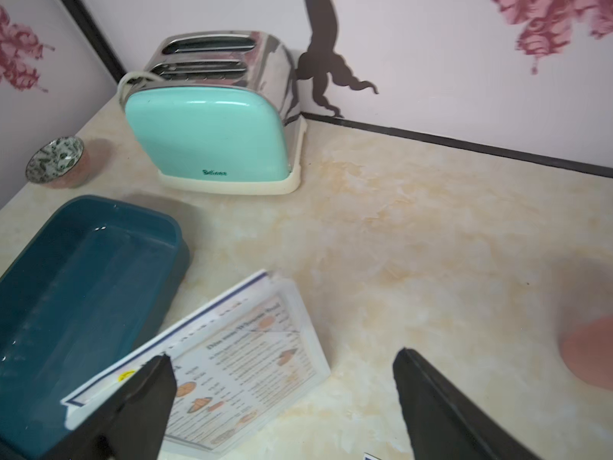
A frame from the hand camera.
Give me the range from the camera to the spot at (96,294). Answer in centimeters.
~39.7 centimeters.
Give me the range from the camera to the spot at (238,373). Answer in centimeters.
~21.9 centimeters.
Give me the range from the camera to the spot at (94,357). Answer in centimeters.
~35.7 centimeters.
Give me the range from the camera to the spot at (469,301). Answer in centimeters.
~37.9 centimeters.
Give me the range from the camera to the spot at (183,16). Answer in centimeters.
~51.0 centimeters.
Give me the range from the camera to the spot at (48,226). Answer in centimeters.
~38.6 centimeters.
